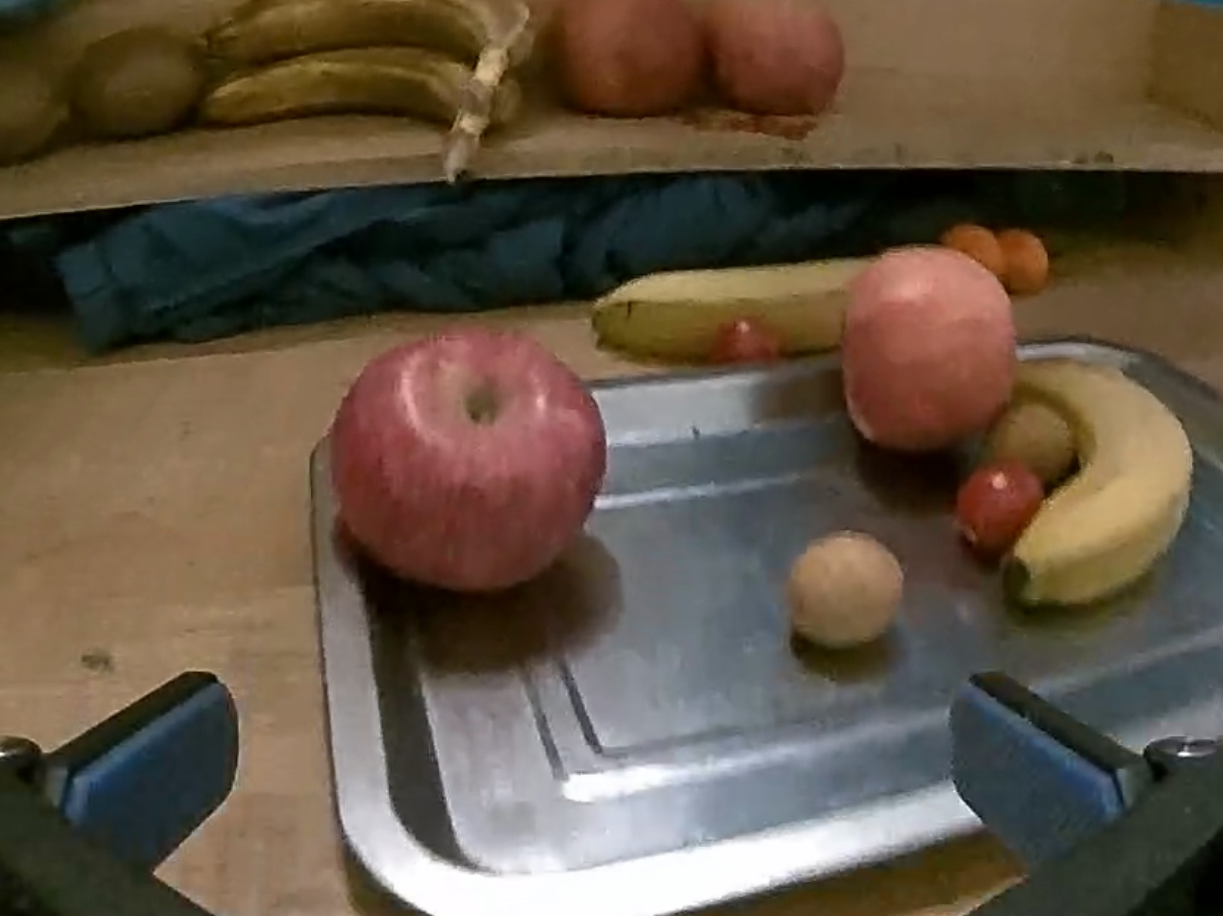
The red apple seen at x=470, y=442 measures 0.064 m across.
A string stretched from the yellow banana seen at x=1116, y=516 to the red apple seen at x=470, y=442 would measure 0.160 m.
